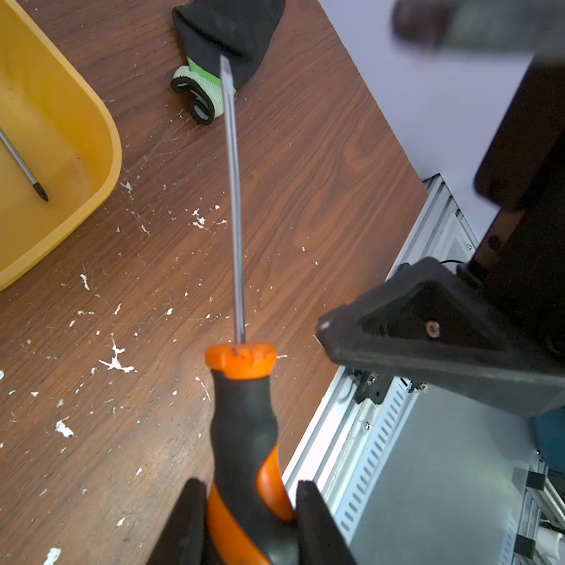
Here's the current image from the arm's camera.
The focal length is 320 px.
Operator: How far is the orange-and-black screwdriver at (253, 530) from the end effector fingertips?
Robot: Around 0.028 m.
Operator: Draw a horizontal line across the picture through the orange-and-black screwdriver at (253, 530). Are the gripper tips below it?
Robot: No.
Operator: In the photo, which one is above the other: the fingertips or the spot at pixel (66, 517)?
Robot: The fingertips.
